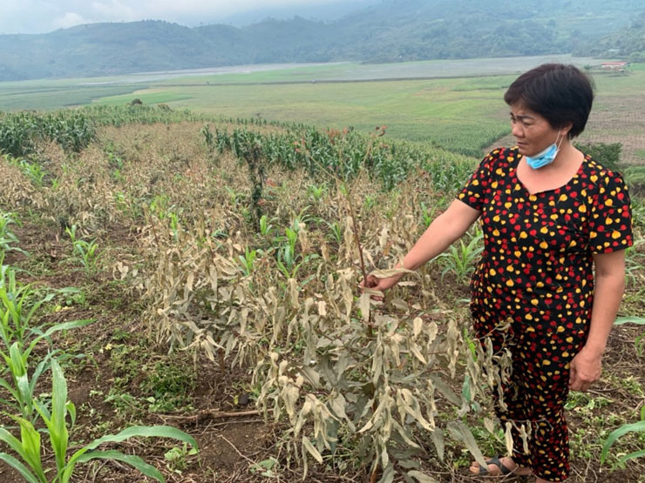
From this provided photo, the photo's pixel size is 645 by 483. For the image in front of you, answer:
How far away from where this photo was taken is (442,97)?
176 ft

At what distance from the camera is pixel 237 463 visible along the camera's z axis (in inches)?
85.0

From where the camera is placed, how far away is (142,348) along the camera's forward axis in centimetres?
310

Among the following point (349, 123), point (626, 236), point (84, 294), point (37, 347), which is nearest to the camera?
point (626, 236)

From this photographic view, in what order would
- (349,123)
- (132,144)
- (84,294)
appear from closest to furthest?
1. (84,294)
2. (132,144)
3. (349,123)

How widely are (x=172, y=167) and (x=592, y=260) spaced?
9034 millimetres

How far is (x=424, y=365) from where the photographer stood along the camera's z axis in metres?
1.67

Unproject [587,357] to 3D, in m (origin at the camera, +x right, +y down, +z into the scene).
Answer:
(0.95, 0.42, 1.65)

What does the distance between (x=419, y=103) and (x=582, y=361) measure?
51.1 meters

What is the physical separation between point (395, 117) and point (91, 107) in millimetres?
23223

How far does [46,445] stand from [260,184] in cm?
469

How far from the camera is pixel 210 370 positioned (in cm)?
290

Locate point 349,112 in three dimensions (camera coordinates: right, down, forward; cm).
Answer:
(237, -1150, 4103)

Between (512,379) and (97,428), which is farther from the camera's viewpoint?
(97,428)

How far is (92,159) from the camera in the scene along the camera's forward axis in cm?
830

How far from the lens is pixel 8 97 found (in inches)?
3056

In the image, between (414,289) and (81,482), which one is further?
(414,289)

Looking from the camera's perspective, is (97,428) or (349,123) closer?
(97,428)

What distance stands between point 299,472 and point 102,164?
789cm

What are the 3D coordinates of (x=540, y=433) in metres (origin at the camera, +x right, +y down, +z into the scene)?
(0.91, 0.80, 1.92)

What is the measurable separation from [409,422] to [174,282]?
1375 mm

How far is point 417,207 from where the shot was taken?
494 centimetres

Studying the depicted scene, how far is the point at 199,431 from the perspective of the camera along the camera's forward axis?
239cm
